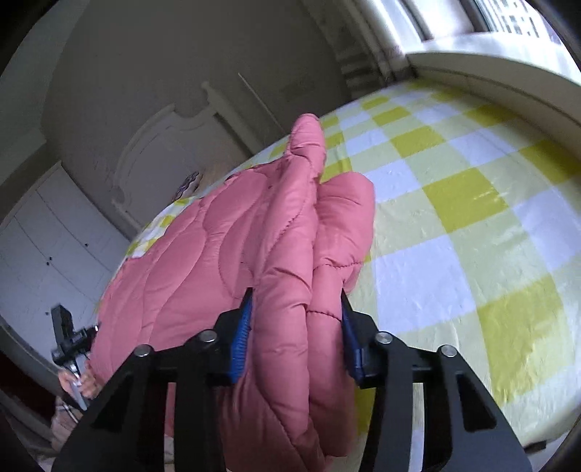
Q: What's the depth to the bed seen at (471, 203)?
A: 0.123 metres
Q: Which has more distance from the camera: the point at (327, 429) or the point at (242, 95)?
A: the point at (242, 95)
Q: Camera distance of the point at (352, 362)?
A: 0.076 metres
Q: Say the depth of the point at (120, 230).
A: 1.948 metres
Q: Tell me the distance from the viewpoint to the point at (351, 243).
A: 0.131 metres
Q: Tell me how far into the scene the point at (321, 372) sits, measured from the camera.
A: 0.086 metres
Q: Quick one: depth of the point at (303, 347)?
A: 0.089 metres
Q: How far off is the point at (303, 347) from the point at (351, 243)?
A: 0.068 metres
